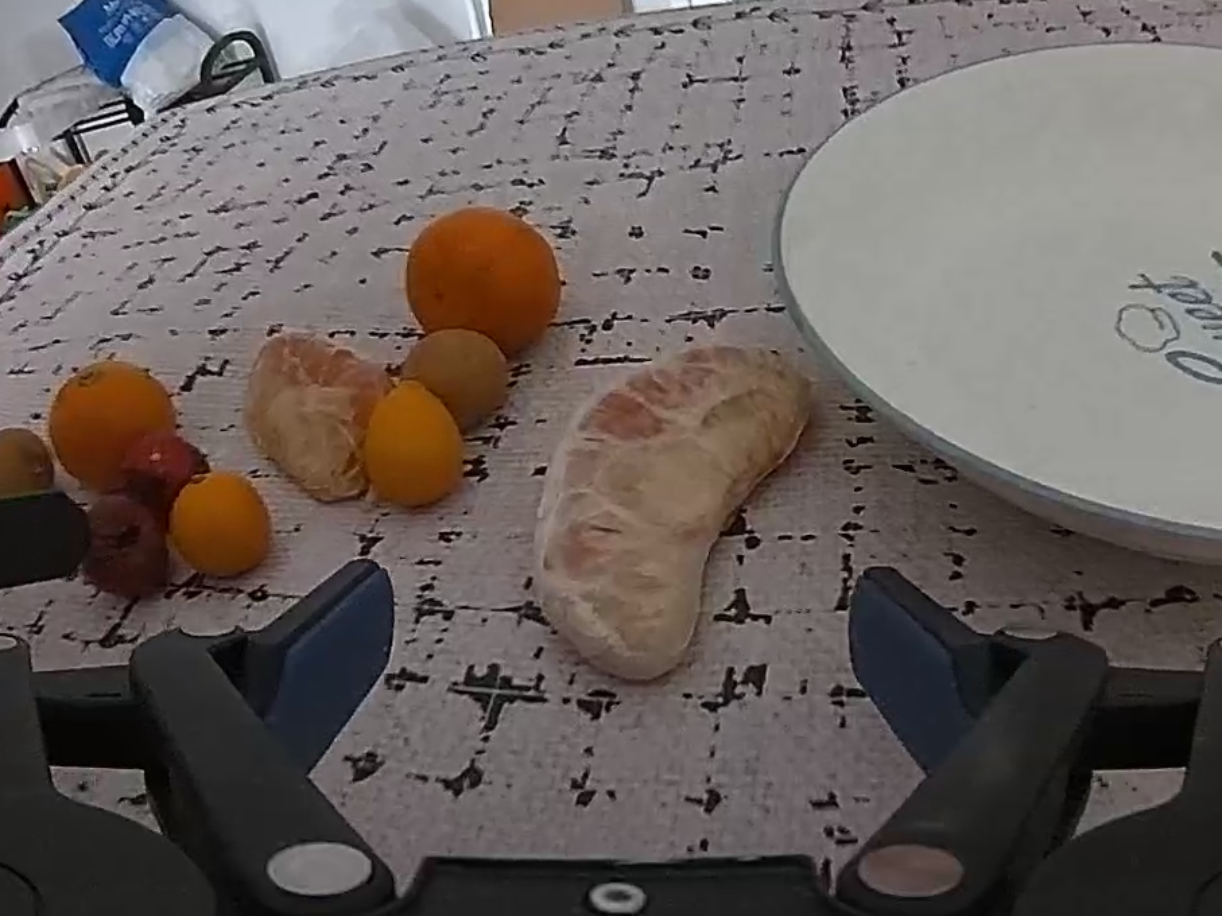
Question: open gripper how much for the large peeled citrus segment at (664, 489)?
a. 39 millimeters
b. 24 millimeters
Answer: a

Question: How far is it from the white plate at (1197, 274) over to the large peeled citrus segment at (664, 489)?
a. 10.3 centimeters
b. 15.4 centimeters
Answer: b

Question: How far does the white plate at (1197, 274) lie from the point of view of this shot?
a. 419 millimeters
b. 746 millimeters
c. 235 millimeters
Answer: c

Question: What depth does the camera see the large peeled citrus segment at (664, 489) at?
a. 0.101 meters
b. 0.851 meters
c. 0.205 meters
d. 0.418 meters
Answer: c

